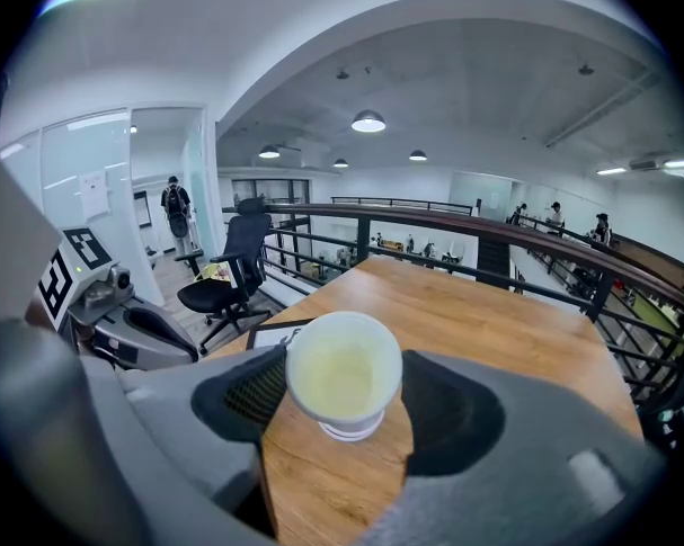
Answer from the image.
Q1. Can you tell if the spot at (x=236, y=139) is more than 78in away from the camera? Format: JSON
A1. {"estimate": true}

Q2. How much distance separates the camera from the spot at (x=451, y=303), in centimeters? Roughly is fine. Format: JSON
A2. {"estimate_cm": 46}

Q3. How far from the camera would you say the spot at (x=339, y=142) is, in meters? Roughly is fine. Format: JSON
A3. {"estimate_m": 4.80}

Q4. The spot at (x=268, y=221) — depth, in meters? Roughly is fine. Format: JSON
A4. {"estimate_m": 1.32}

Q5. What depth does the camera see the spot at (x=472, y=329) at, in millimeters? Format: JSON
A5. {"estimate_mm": 359}

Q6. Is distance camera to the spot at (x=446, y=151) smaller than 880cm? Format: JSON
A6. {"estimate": true}

